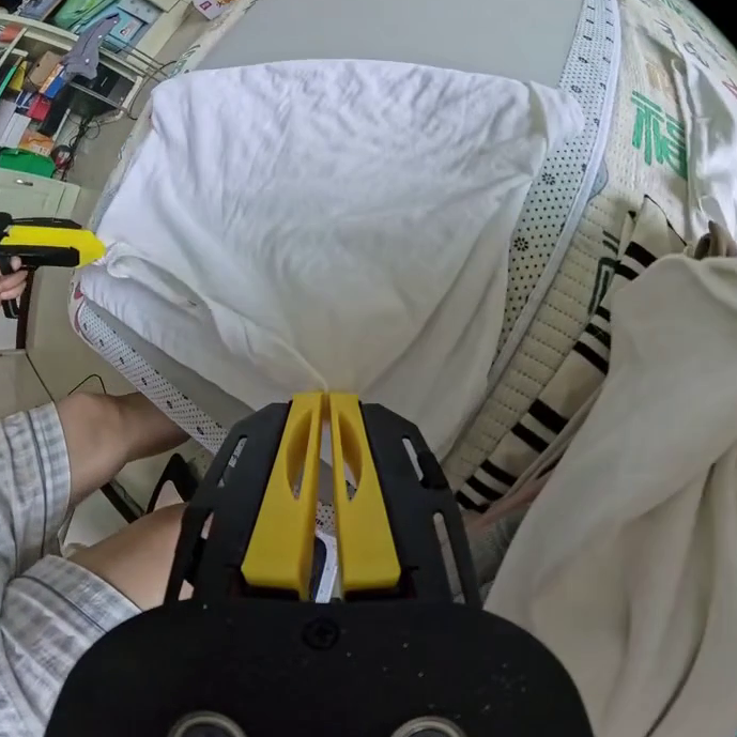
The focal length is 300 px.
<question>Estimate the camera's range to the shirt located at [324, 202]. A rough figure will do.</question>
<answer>~21 cm</answer>
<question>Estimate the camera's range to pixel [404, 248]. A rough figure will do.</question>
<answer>~20 cm</answer>
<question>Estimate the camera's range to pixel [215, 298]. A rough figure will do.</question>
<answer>~23 cm</answer>
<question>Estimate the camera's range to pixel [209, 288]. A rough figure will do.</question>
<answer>~23 cm</answer>
